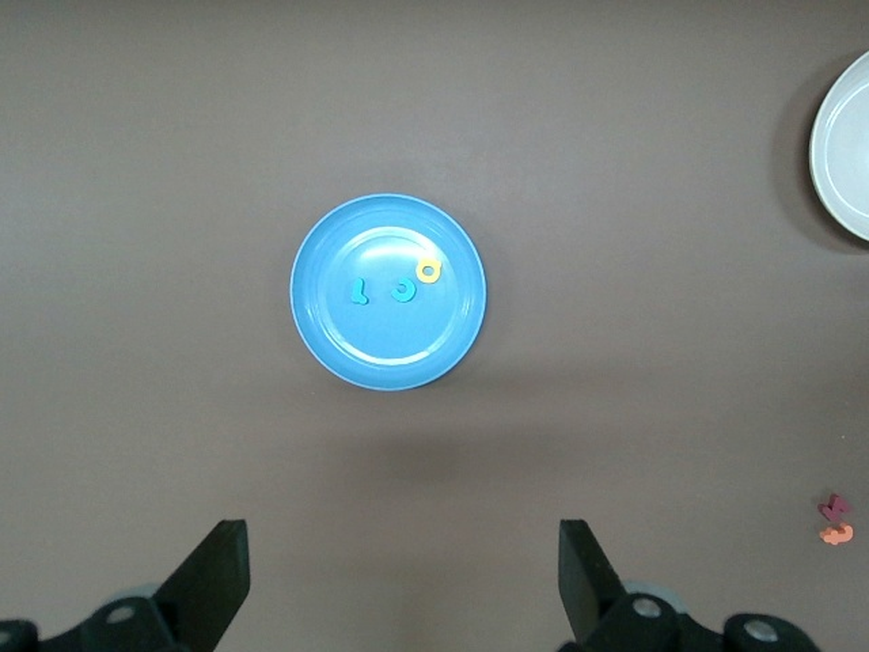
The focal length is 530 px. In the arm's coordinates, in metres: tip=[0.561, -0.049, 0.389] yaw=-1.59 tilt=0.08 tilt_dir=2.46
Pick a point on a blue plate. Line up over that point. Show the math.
Blue plate: pixel (387, 281)
Going straight down, the gripper lands at: (447, 335)
Error right in the picture ~ -0.061 m
Error up in the picture ~ 0.056 m
Picture right, in the arm's axes = (cos(yaw), sin(yaw)) = (cos(-1.59), sin(-1.59)) = (-0.019, -1.000)
Picture up, in the arm's axes = (-sin(yaw), cos(yaw)) = (1.000, -0.019)
Move = error right * picture right + error up * picture up = -0.061 * (-0.019, -1.000) + 0.056 * (1.000, -0.019) = (0.057, 0.060) m
New position = tip + move = (0.561, -0.049) + (0.057, 0.060) = (0.618, 0.011) m
Distance to move = sqrt(0.057**2 + 0.060**2) = 0.083 m
Lined up before the move (within 0.02 m)? 0.083 >= 0.02, so no
